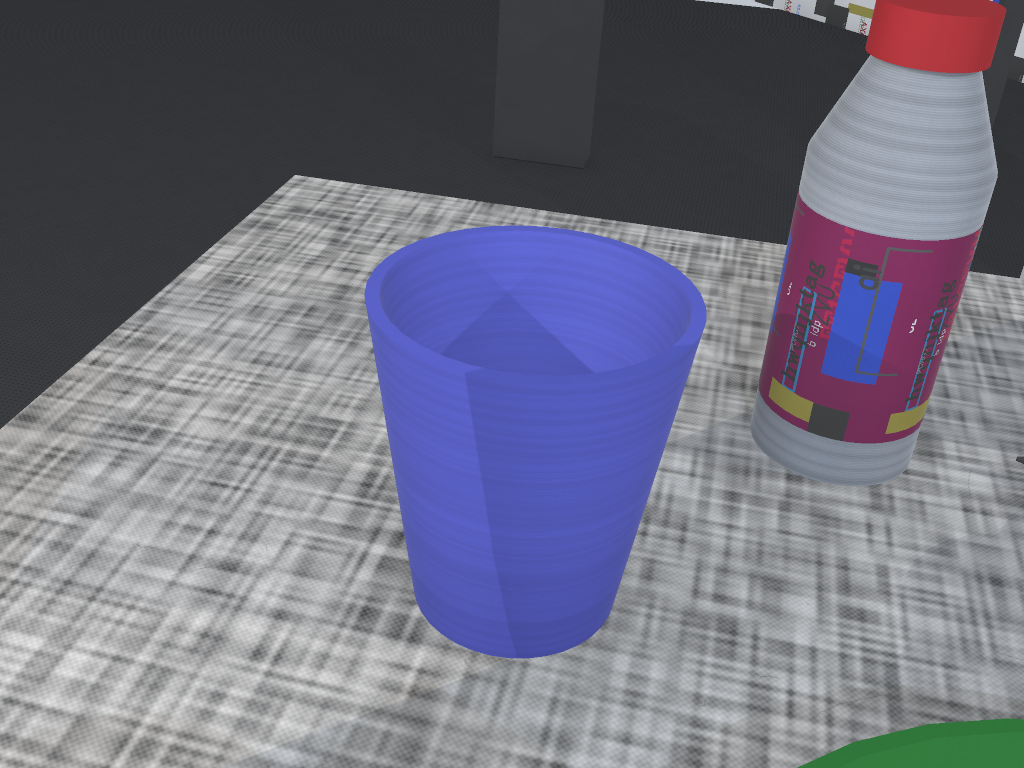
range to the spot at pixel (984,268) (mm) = 2233
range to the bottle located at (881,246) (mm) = 272
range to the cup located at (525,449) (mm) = 205
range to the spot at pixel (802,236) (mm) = 288
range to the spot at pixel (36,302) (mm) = 1887
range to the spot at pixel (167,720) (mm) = 226
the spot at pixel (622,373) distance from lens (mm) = 199
